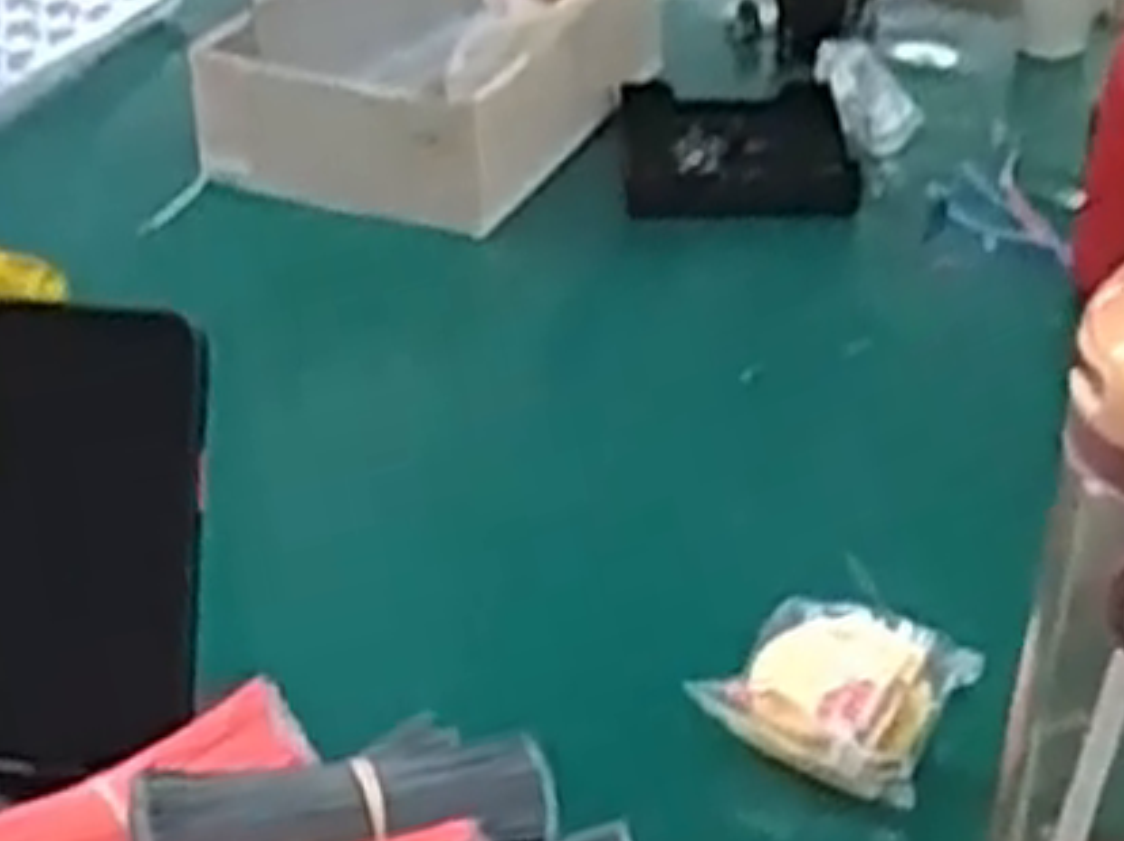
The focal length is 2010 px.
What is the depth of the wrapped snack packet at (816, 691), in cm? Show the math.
Opposite edges: (685, 685), (914, 801)
True size ≈ 8.6 cm
Apparent size = √((914 - 685)² + (801 - 685)²) = 257 px
Distance from the camera = focal length × true size / apparent size = 2010 × 8.6 / 257 = 67.3 cm
